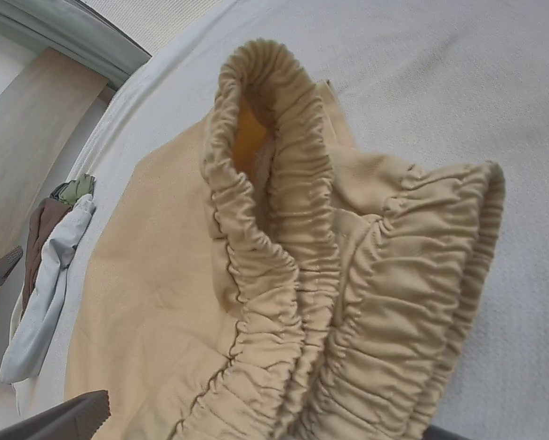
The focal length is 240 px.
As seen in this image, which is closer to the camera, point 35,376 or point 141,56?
point 35,376

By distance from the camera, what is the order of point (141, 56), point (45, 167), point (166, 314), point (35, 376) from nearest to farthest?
point (166, 314)
point (35, 376)
point (45, 167)
point (141, 56)

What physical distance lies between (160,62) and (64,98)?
1.951 feet

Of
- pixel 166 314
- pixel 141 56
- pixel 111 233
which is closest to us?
pixel 166 314

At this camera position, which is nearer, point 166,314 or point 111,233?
point 166,314

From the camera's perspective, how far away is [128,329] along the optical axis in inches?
5.38

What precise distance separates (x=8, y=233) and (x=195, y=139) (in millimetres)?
977

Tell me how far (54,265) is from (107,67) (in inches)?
46.75

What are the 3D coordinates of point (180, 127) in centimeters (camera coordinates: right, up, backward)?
(-11.1, 11.8, -28.6)

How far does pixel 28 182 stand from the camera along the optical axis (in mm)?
663

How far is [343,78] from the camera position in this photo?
164 mm

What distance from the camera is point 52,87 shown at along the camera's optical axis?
80.0 centimetres

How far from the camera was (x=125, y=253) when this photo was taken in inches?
6.44

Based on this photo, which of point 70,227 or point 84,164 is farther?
point 84,164

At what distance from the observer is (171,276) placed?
0.14 m

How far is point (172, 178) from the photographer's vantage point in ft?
0.53

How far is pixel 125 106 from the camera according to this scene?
658 millimetres

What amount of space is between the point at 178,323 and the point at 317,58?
9.00 inches

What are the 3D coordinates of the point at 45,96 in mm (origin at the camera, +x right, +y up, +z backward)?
(-975, 633, -772)

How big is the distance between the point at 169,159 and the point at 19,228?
37.42 inches

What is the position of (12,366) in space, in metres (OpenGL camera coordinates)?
(-0.435, -0.228, -0.207)

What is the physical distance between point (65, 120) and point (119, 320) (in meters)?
1.21

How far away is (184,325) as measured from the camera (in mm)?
124
